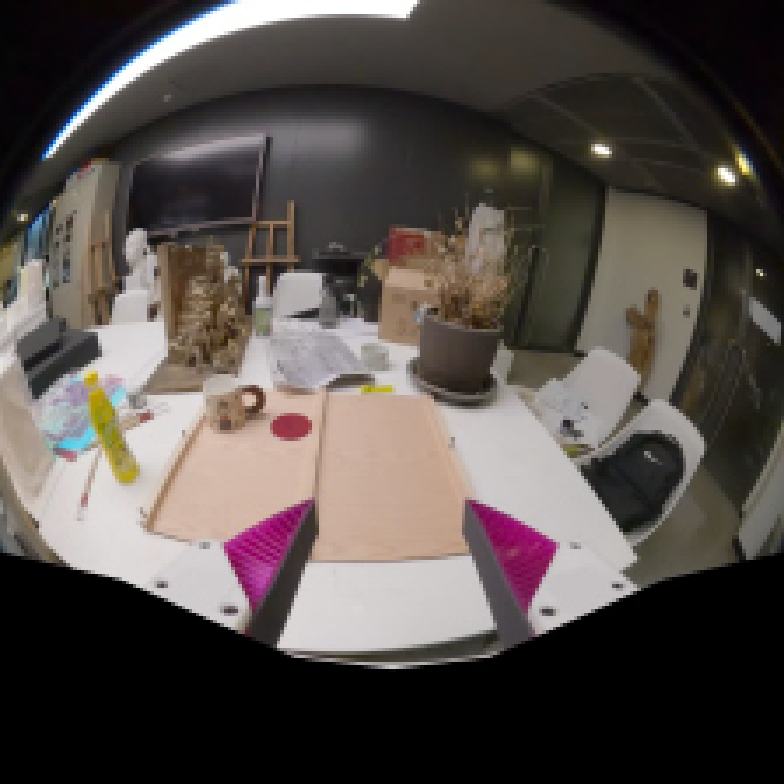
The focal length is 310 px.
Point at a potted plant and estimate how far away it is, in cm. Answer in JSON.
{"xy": [460, 334], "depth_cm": 73.2}
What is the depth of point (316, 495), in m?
0.485
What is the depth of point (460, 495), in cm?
51.5
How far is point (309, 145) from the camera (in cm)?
191.5
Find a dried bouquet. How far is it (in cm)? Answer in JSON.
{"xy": [470, 278], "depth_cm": 81.0}
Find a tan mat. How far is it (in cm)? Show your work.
Pixel: (390, 474)
Opposite edges: (319, 476), (463, 482)
Apparent size = sqrt((463 - 319)^2 + (482 - 476)^2) = 144 px
Physical size ≈ 26.2 cm
Distance from the camera = focal length * physical size / apparent size = 310 * 26.2 / 144 = 56.4 cm
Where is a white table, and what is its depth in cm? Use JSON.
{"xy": [386, 603], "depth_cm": 33.3}
